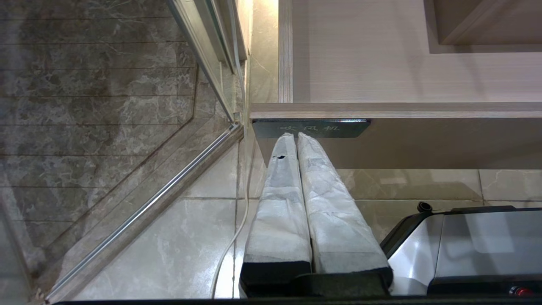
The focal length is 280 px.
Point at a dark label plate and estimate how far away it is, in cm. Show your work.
Location: (269, 127)
Opposite edges: (253, 128), (366, 128)
Size in the image = 366 - 253 = 113 px
Actual size ≈ 8.5 cm
Distance = focal length · actual size / size in the image = 280 · 8.5 / 113 = 21.1 cm
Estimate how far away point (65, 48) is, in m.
0.675
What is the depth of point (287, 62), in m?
0.267
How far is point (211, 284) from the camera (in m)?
0.546
